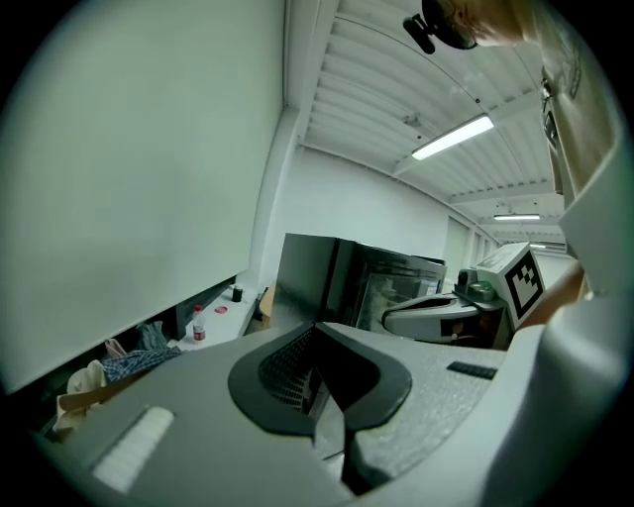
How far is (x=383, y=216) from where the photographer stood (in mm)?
2801

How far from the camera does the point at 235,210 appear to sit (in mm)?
987

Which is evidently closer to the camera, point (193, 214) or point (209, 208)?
point (193, 214)

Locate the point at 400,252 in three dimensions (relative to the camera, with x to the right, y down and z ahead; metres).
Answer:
(1.824, 0.065, 2.945)

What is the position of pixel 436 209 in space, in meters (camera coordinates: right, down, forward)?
(2.998, -0.982, 3.053)

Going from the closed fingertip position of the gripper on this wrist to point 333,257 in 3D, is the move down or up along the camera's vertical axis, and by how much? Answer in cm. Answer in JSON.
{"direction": "up", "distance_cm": 4.0}

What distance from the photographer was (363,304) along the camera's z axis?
207 millimetres

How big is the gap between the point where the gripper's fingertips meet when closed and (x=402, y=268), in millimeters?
191

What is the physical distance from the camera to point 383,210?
2.790 metres

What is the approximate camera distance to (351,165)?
259.5 centimetres

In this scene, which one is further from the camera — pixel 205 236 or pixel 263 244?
pixel 263 244

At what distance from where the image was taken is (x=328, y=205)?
2.598m

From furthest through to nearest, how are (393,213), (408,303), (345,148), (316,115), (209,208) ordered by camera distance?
1. (393,213)
2. (345,148)
3. (316,115)
4. (209,208)
5. (408,303)

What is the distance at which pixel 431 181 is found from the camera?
2.697m

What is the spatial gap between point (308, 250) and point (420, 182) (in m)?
3.692

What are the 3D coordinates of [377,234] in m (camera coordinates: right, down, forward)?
(1.233, -0.293, 2.812)

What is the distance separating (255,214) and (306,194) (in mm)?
1318

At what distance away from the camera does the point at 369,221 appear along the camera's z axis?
275.9 centimetres

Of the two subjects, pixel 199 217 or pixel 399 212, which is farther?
pixel 399 212

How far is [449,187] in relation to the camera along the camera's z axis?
102.13 inches

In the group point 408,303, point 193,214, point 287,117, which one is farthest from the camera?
point 287,117

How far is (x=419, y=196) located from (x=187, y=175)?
3918 millimetres

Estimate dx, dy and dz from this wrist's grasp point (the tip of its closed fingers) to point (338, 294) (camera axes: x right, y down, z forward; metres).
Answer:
(0.024, 0.011, 0.095)

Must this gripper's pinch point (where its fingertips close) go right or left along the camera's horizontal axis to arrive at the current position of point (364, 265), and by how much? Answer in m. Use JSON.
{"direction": "right", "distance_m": 0.058}

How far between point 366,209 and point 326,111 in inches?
70.39

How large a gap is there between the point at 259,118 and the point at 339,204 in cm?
195.0

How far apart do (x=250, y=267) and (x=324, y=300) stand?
144.1cm
